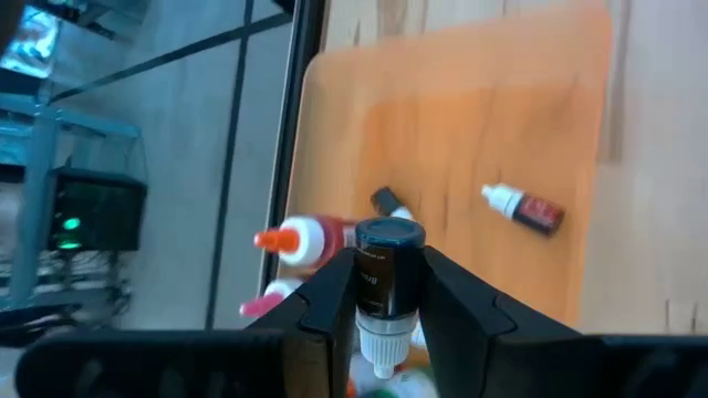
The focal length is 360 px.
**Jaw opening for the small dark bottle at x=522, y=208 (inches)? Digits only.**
0.7

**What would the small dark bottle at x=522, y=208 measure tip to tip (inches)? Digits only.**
1.9

